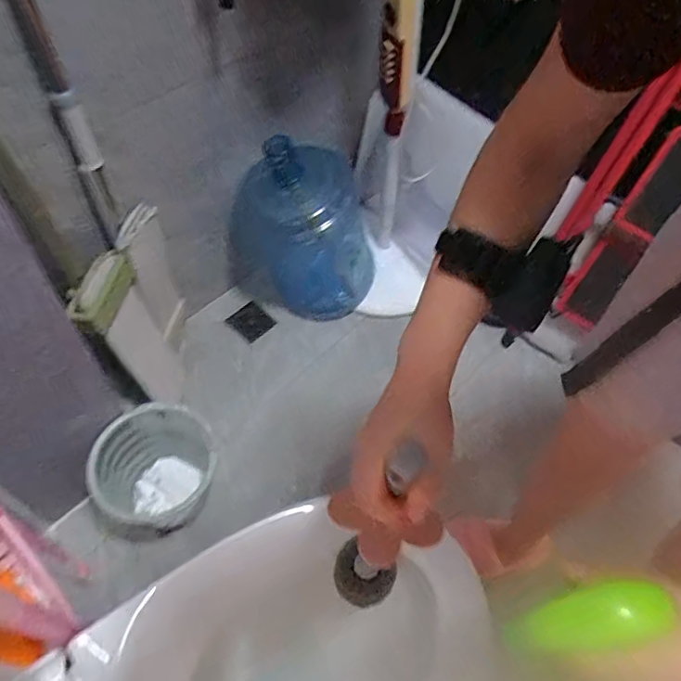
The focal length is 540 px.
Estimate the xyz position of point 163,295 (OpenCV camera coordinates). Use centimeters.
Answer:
(-40.1, -10.2, 122.9)

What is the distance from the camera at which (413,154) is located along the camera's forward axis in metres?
1.170

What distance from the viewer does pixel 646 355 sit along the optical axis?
553 mm

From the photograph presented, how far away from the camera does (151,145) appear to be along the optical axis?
3.279ft

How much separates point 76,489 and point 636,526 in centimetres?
112.9

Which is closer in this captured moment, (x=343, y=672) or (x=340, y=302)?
(x=343, y=672)

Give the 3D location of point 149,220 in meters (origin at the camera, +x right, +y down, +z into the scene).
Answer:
(-0.373, -0.235, 1.059)

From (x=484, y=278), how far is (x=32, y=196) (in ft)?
2.453

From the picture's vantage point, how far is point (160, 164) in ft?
3.472

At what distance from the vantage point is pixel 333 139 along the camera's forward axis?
1.371 m

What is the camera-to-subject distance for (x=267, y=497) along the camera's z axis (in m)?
1.176

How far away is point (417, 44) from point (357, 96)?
41.9 cm

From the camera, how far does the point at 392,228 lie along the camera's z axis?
139.5cm

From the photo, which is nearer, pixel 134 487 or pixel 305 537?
pixel 305 537

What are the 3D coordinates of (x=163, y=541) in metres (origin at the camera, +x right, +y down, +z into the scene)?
(-0.351, 0.399, 1.077)

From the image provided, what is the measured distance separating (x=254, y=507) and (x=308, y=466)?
5.72 inches

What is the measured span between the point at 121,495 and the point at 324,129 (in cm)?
95.7

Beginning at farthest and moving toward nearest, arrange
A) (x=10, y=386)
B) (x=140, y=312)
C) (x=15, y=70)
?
(x=140, y=312)
(x=10, y=386)
(x=15, y=70)

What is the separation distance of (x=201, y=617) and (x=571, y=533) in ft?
2.408

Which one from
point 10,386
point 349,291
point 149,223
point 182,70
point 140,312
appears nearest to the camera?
point 10,386

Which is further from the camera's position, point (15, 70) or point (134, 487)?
point (134, 487)

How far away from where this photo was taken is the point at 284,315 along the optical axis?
145.3 cm

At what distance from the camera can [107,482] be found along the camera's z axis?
106.3cm
